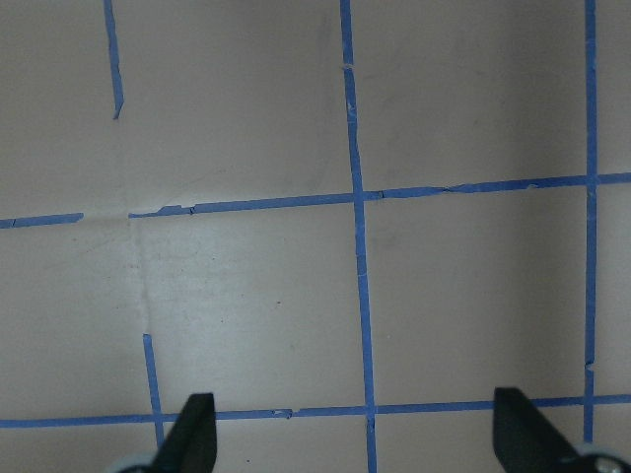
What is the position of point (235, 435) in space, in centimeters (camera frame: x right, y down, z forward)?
(-9.6, 23.1, 53.2)

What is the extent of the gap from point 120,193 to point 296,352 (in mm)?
260

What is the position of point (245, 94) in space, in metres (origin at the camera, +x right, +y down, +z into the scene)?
(-0.075, -0.148, 0.476)

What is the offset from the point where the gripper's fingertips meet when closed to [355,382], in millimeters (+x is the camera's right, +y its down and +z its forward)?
(31, 106, 354)

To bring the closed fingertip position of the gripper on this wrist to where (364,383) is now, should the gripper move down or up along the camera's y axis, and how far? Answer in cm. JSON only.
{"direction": "down", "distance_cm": 10.7}

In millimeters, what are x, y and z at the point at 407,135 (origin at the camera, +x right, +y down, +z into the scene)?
(93, -104, 472)

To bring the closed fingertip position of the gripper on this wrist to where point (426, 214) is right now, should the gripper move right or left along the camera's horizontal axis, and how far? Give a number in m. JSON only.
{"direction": "right", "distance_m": 0.103}

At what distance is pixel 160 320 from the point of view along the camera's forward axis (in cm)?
51.8

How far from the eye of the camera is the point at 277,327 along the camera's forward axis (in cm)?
51.1

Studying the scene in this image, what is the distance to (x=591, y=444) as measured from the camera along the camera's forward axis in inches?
20.00

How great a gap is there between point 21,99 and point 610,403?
722 millimetres

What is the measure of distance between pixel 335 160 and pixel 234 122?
0.372 feet

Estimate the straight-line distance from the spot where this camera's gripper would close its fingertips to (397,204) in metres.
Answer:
0.34

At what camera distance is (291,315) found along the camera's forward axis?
508mm

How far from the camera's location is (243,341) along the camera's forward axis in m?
0.52

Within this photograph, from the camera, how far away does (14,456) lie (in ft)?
1.82

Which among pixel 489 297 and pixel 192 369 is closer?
pixel 489 297

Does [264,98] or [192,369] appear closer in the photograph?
[264,98]

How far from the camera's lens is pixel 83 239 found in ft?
1.67

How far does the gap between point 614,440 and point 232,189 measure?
0.51 meters

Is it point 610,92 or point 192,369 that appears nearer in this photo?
point 610,92

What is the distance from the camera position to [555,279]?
484 mm

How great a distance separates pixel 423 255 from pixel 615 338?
0.23 metres

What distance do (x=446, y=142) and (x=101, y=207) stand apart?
37.7 centimetres

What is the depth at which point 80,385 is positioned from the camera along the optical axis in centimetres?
53.5
